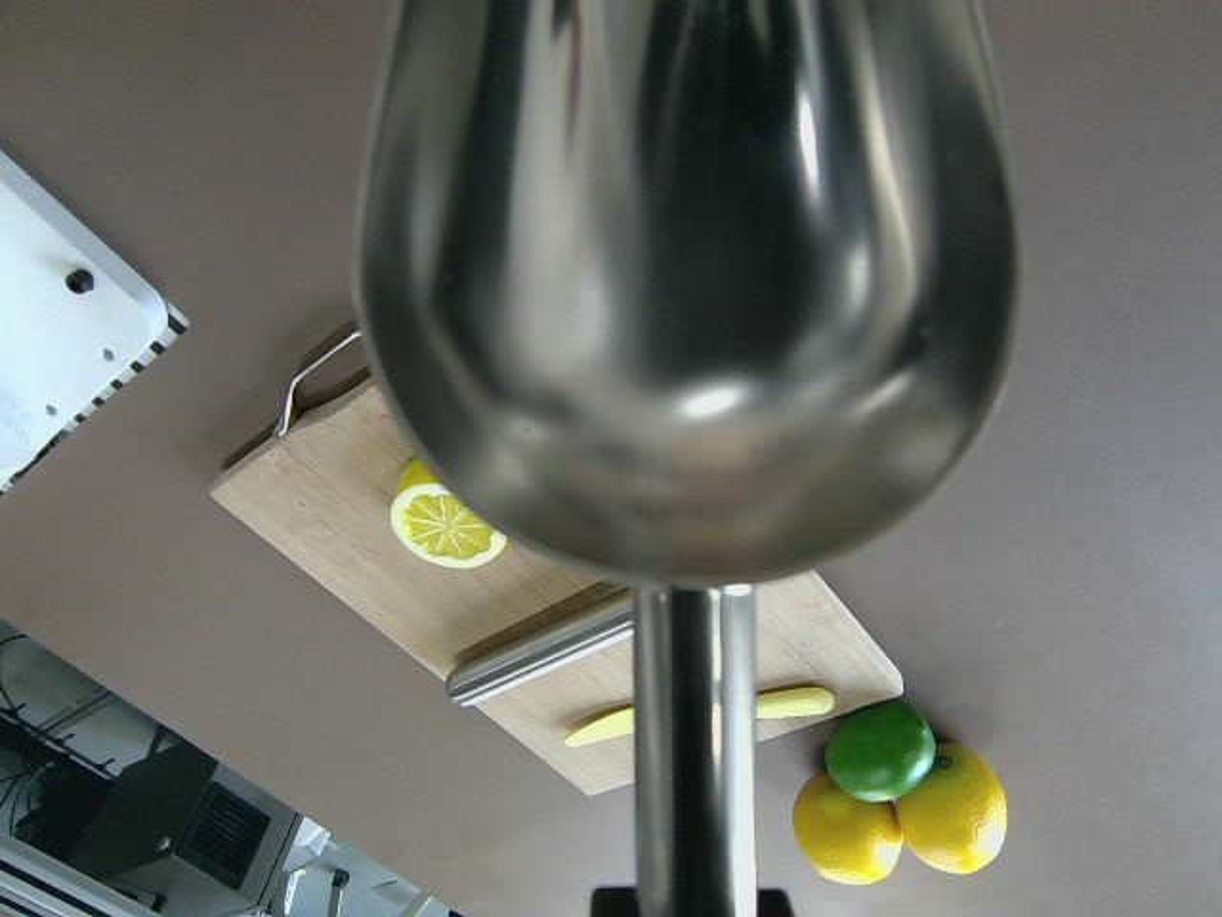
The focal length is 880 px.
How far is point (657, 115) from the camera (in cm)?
11.8
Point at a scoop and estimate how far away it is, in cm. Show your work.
Position in the image: (684, 276)
Edges: (426, 458), (955, 458)
Size in the image = 955 - 426 = 529 px
Actual size ≈ 7.5 cm
Distance from the camera = focal length · actual size / size in the image = 880 · 7.5 / 529 = 12.5 cm
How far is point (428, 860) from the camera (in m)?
0.73
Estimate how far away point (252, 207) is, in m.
0.39
